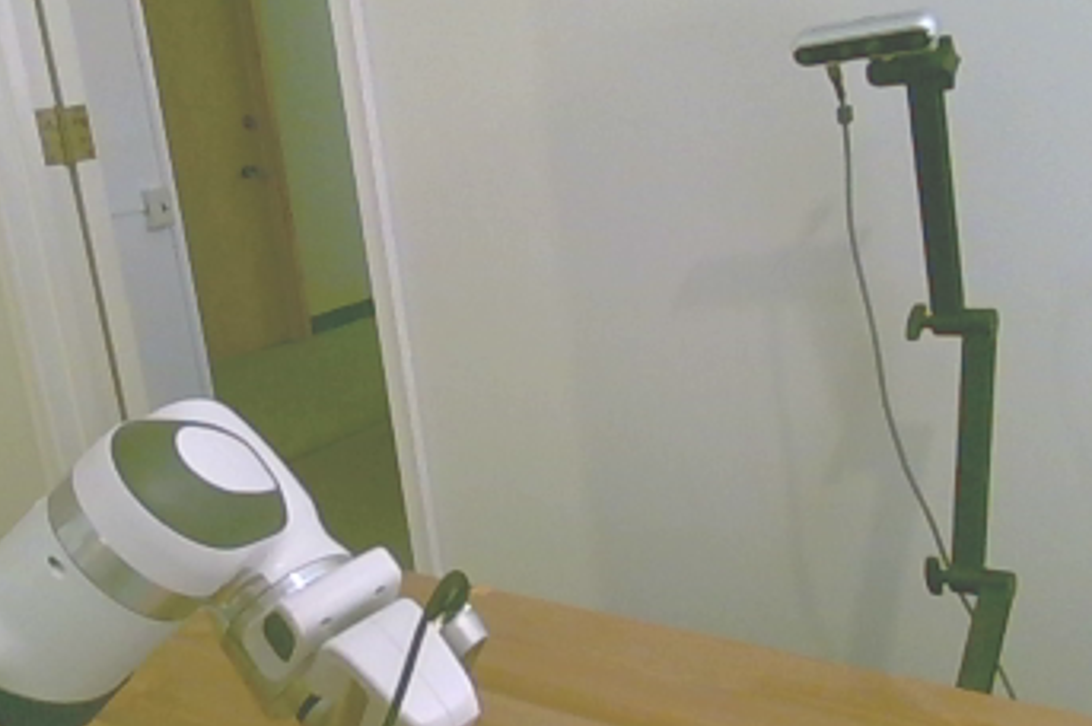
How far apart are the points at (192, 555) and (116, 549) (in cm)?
3.5
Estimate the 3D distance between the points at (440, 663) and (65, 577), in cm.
18.3
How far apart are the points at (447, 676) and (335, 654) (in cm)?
5.5
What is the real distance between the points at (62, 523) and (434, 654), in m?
0.189
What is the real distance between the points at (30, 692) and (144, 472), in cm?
12.6
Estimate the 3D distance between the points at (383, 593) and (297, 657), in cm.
5.3
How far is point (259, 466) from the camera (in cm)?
65.2
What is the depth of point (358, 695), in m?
0.624
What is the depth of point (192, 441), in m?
0.621
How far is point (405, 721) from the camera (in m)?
0.573
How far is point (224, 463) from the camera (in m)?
0.627
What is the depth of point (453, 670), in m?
0.586
